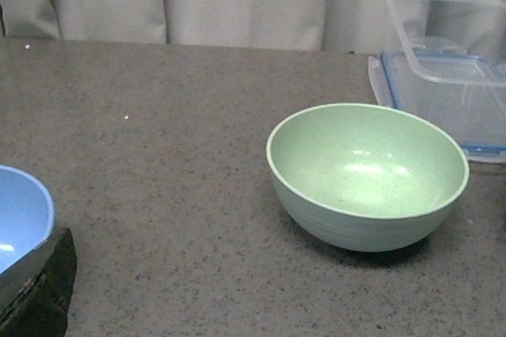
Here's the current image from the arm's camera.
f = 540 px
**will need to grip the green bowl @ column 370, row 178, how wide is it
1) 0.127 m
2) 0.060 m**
1)

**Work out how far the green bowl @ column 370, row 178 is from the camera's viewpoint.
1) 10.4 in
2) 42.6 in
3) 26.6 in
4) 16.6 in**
4)

